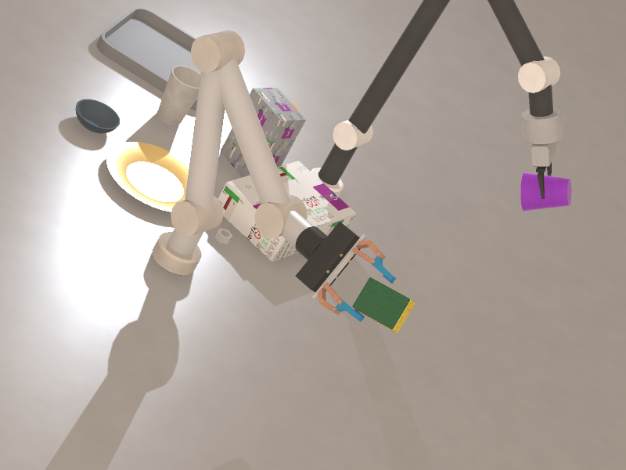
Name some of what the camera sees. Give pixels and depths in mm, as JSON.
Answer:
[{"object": "plate", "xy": [149, 173], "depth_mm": 3711}, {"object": "cup", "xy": [552, 192], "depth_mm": 3632}]

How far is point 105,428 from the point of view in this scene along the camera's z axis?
122.96 inches

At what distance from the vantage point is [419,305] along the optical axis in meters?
3.771

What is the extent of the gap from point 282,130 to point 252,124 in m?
0.392

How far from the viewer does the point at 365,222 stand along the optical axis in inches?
154.19

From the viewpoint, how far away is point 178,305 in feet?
11.310

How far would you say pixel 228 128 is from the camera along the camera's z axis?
396.3 cm

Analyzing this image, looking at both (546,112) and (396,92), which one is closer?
(546,112)

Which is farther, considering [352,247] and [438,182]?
[438,182]

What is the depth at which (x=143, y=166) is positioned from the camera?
3721 millimetres

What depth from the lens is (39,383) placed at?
3.136m

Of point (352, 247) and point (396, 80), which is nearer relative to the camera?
point (352, 247)

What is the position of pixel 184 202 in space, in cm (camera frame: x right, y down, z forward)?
(-21.5, -5.4, 345.2)

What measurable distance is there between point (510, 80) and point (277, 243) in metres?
1.190

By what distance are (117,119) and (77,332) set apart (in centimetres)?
61.1

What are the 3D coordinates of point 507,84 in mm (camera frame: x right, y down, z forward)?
(436, -336, 4641)

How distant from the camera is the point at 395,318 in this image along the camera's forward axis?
10.677 feet

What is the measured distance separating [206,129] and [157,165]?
13.98 inches
